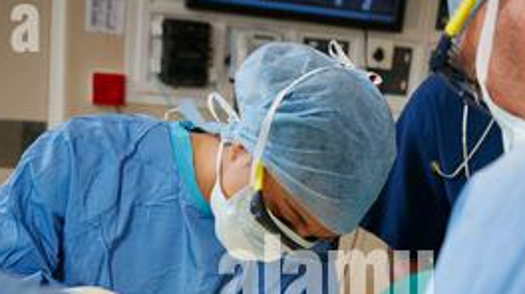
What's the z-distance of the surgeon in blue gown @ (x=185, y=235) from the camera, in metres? ~1.433 metres
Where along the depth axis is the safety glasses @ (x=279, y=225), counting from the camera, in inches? ~55.3 inches
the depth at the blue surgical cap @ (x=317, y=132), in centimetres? ~134.1 centimetres
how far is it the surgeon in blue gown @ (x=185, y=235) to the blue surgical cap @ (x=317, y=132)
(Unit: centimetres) ~22.9 centimetres
